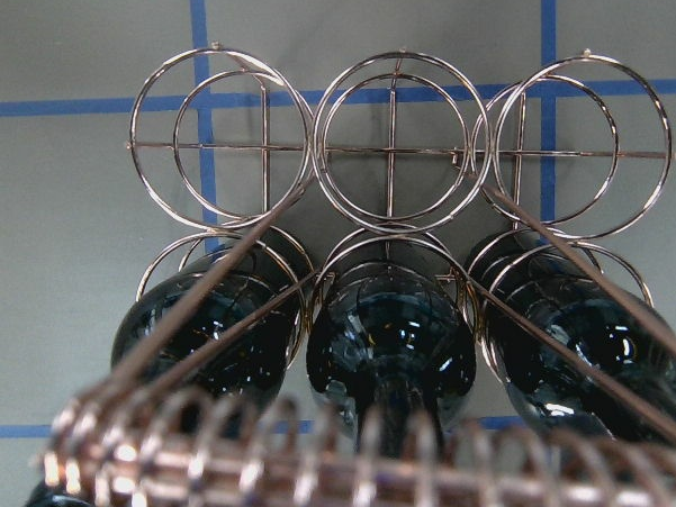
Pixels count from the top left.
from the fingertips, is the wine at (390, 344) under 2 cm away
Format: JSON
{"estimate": false}
